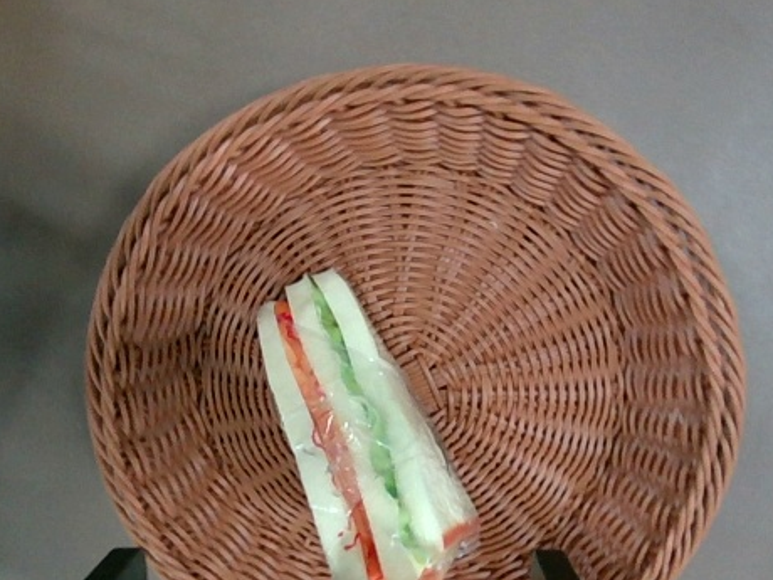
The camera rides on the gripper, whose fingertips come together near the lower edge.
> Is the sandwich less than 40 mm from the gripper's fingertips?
no
